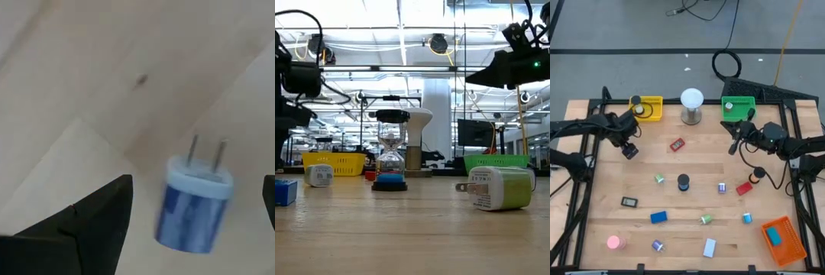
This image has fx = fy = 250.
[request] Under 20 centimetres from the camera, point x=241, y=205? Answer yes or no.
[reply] yes
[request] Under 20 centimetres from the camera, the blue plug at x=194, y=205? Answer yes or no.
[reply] yes
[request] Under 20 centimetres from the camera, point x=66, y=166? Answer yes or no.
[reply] yes
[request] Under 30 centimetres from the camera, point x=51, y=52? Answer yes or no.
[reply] yes
